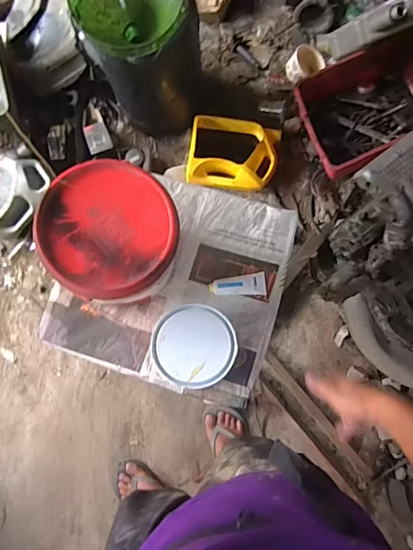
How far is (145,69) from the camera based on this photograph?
4.035 ft

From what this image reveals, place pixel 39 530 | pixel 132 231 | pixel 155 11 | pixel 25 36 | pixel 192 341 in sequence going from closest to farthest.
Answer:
pixel 132 231 → pixel 192 341 → pixel 155 11 → pixel 39 530 → pixel 25 36

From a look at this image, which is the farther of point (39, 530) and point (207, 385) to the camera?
point (39, 530)

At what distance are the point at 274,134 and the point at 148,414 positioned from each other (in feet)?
3.410

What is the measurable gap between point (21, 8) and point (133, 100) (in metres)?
0.576

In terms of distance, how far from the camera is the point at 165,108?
1.401 metres

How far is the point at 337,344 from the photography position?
4.721ft

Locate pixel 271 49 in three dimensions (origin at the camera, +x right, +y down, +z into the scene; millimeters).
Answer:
(242, -835, 1602)

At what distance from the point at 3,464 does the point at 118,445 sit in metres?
0.389

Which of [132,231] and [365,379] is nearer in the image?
[132,231]

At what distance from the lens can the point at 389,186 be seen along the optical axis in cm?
95.0

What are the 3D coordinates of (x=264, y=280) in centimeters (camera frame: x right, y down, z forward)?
(9.7, 0.9, 71.8)

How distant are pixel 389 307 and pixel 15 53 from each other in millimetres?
1486

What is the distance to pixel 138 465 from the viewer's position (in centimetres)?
138.2

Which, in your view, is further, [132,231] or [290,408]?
[290,408]

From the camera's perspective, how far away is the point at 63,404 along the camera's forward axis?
4.684 feet

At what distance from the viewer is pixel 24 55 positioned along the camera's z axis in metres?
1.532

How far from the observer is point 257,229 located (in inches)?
29.13

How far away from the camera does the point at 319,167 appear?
152.8 cm

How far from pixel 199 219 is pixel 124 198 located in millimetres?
211

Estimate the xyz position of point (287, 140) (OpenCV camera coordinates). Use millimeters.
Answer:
(293, -485, 1556)

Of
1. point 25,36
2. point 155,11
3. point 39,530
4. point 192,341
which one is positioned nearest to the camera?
point 192,341

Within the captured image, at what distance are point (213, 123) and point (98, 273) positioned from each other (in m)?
1.080
